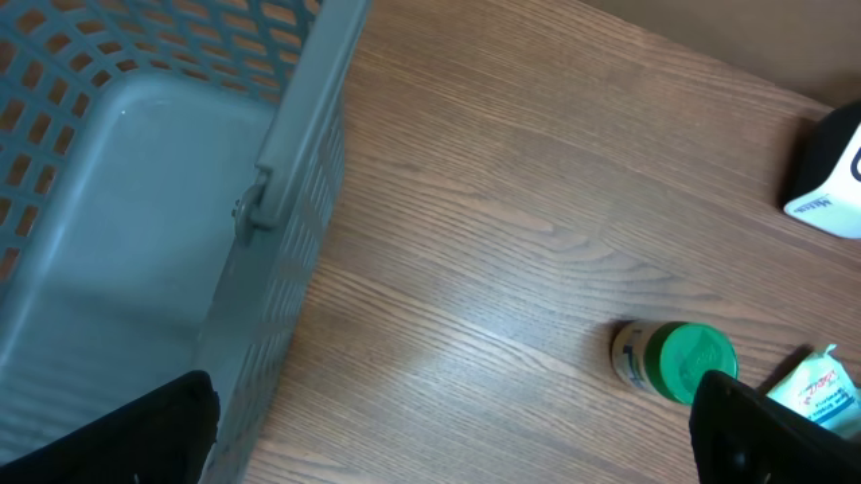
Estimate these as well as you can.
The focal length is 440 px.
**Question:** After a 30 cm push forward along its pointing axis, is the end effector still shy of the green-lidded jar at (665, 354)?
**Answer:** no

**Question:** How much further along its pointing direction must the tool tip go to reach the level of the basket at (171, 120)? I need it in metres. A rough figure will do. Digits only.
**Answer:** 0.36

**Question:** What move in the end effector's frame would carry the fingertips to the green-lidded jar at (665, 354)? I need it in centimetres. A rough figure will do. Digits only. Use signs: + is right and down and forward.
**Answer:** [+16, +12, +16]

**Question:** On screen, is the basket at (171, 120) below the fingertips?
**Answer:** no

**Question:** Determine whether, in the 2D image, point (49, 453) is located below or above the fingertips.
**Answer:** below

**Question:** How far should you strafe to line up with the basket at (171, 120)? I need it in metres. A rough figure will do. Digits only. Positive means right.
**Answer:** -0.25

